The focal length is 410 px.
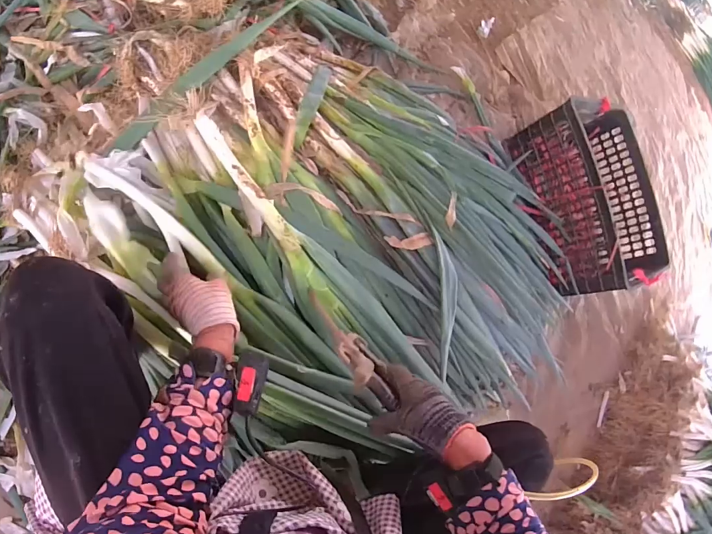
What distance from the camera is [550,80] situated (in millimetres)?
1356

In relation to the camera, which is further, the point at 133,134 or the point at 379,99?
the point at 379,99

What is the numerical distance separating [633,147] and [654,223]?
23.4 centimetres

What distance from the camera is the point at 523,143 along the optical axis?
3.556 feet

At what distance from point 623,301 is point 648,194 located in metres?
0.470

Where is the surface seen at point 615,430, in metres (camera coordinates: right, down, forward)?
(0.920, 0.547, 1.121)

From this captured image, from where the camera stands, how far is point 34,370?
243 millimetres

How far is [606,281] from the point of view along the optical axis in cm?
89.9

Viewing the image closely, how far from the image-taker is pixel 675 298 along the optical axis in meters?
1.556

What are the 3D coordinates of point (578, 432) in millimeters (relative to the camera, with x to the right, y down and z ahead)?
(759, 534, 1135)

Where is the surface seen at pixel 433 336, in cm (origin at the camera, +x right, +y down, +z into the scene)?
(15.3, 13.4, 78.2)

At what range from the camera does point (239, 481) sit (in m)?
0.409

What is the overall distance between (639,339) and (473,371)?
1068mm

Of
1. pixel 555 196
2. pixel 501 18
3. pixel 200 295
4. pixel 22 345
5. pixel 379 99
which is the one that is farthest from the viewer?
pixel 501 18

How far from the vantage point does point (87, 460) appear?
0.845 ft

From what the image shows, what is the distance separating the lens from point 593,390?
3.897 ft

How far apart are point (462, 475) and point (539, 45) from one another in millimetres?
1632

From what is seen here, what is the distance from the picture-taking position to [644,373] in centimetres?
120.3

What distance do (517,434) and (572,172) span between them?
823mm

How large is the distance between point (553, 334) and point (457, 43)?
944 millimetres

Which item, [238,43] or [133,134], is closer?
[133,134]

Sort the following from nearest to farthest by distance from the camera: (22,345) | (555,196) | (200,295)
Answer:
1. (22,345)
2. (200,295)
3. (555,196)

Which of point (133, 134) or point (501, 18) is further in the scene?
point (501, 18)
